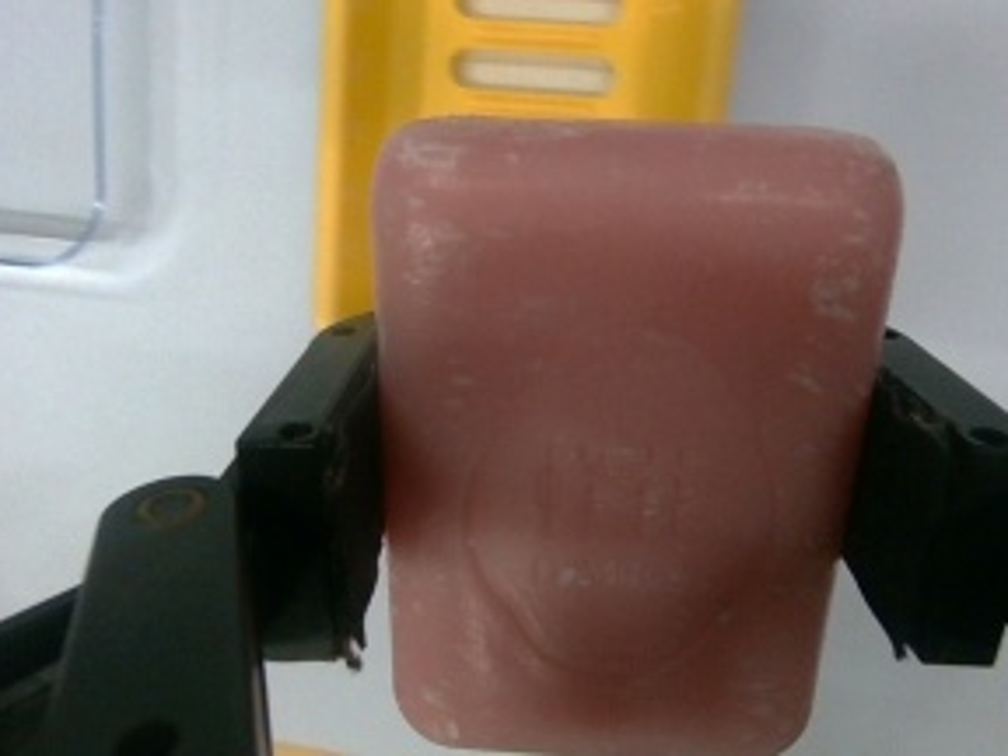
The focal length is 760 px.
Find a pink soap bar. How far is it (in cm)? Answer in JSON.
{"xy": [638, 267], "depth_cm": 6.8}
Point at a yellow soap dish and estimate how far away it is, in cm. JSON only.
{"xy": [509, 15], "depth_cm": 19.3}
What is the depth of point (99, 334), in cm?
23.5
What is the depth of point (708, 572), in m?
0.072
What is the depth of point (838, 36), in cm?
19.4
